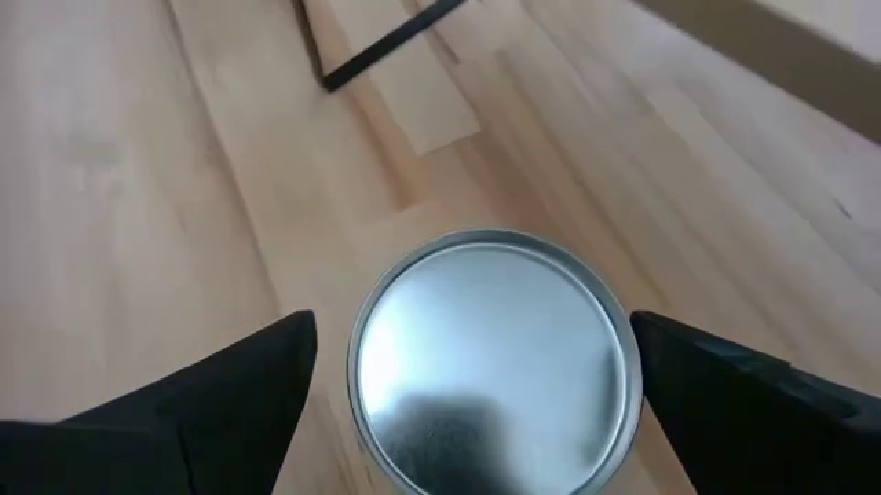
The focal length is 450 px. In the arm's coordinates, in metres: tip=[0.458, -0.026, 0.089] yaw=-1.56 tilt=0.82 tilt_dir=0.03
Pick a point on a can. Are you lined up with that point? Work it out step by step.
Can: pixel (497, 373)
Where the gripper would land if lowered straight down: (478, 325)
Gap right in the picture ≈ 0.004 m
Gap up in the picture ≈ -0.012 m
Picture right, in the arm's axes = (cos(yaw), sin(yaw)) = (cos(-1.56), sin(-1.56)) = (0.011, -1.000)
Picture up, in the arm's axes = (-sin(yaw), cos(yaw)) = (1.000, 0.011)
Move = gap right * picture right + gap up * picture up = 0.004 * (0.011, -1.000) + (-0.012) * (1.000, 0.011) = (-0.012, -0.004) m
New position = tip + move = (0.458, -0.026) + (-0.012, -0.004) = (0.446, -0.030) m
Distance to move = sqrt((-0.012)^2 + (-0.004)^2) = 0.013 m
Lined up (within 0.02 m)? 0.013 < 0.02, so yes
